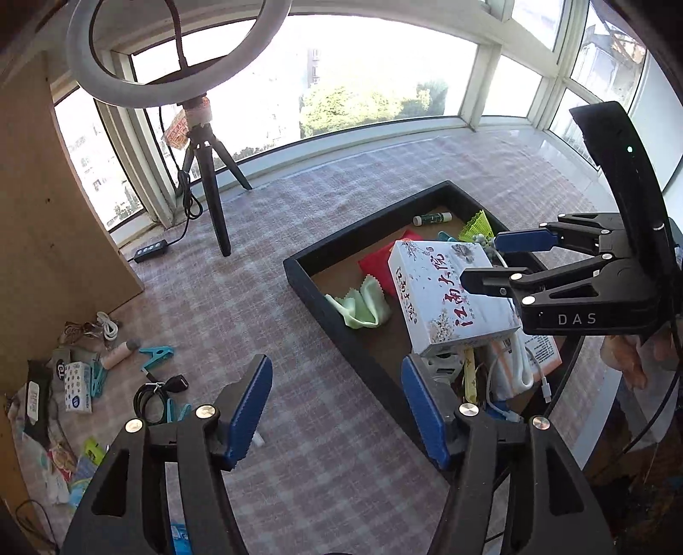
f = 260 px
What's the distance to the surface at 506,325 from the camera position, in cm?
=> 22.2 centimeters
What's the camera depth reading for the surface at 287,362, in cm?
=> 28.1 centimeters
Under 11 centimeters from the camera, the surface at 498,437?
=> yes
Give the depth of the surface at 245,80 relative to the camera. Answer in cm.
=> 31.3 centimeters
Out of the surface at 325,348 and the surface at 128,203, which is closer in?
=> the surface at 325,348
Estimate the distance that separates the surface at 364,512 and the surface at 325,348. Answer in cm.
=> 19.3 centimeters
